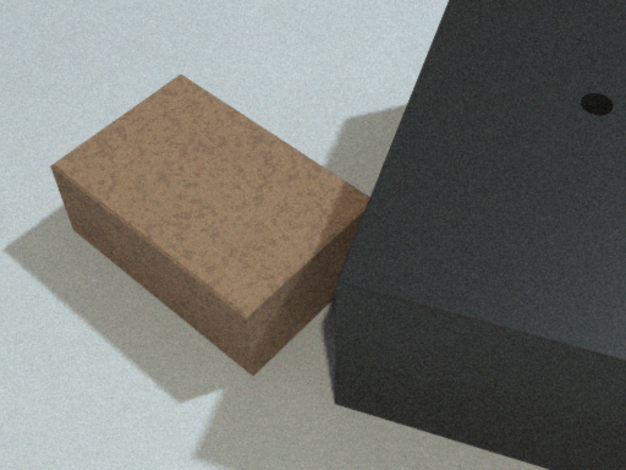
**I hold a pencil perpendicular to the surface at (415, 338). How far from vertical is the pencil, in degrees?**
90

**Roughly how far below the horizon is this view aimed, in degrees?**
52

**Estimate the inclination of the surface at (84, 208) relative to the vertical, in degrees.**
0

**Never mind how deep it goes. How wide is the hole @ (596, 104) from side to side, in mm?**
8

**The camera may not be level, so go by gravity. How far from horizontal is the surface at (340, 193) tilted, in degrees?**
0

